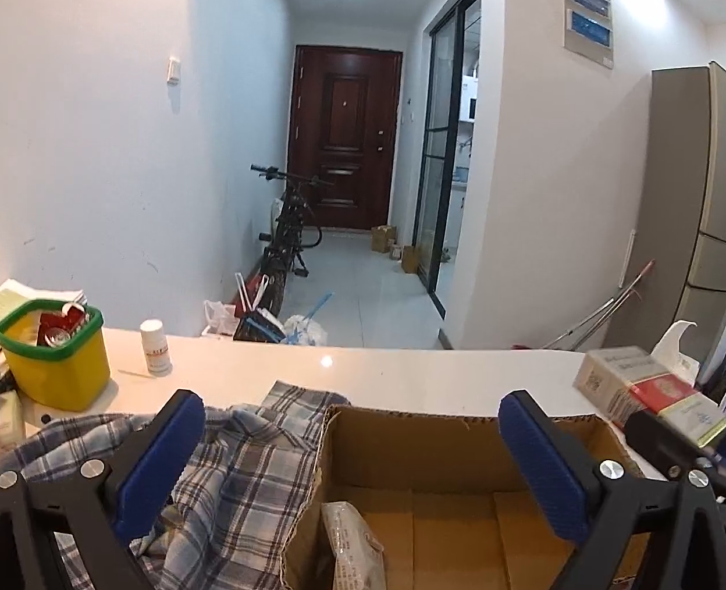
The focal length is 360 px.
How far into the scene is the white bench near column 411, row 373, counting from the camera (m)?
0.439 m

Give me the depth of the white packet near column 356, row 554. [m]
0.159 m

From the small white bottle near column 156, row 347, how far is the white packet near column 356, row 554 (m)?
0.329 m

Tell me how far into the scene the spot at pixel column 472, row 346 sits, measured from the camera. [m]
1.714 m

For the log: distance between the plaid shirt near column 231, row 484 and the open cardboard box near column 446, row 455 (m)?
0.175 m

Estimate the distance that separates the dark door near column 344, row 138 and the bicycle near column 289, row 228. [m]
1.940 m

Give the 3D distance separating the spot at pixel column 494, row 173 and the yellow tub near column 56, row 356. [m]
1.532 m

